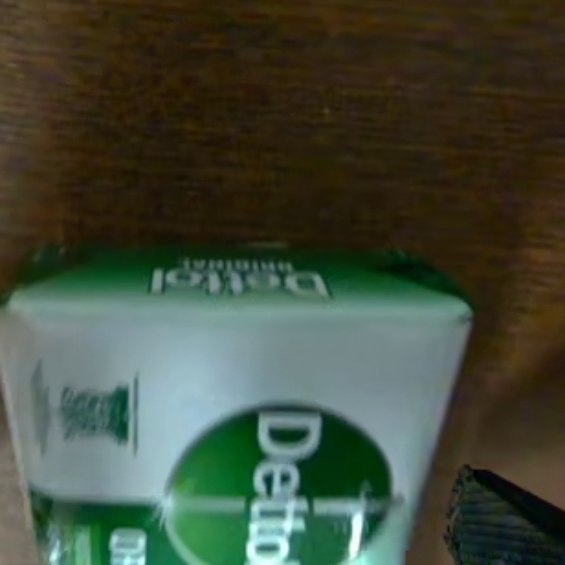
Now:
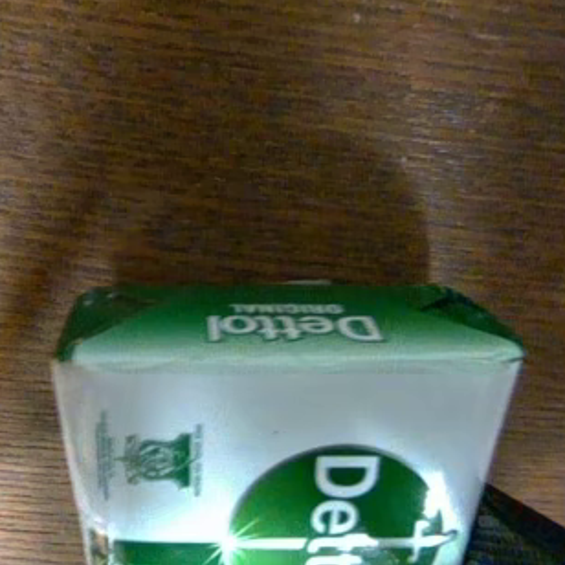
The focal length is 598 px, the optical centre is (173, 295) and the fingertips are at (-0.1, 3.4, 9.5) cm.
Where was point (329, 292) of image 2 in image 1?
[284, 252]
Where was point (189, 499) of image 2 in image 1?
[127, 454]
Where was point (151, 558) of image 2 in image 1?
[89, 517]
